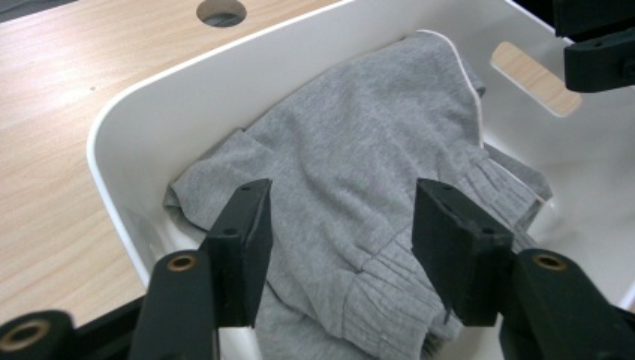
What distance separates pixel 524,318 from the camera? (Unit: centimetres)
6.5 centimetres.
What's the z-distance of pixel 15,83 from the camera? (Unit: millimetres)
260 millimetres.
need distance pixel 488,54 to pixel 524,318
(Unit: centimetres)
24.5 centimetres.
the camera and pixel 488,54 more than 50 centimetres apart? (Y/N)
N.
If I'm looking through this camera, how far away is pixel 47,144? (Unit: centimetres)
23.8 centimetres.
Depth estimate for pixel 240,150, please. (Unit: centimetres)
20.7 centimetres.
